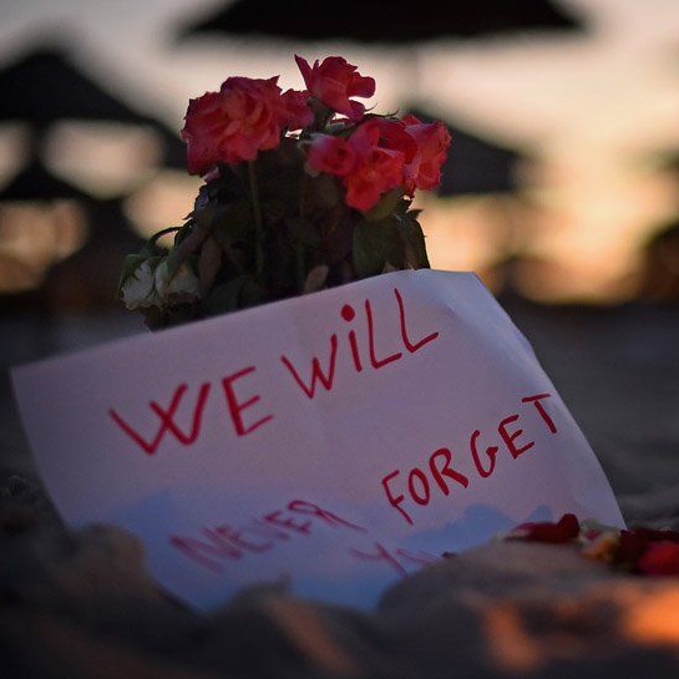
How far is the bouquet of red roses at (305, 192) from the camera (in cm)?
106.4
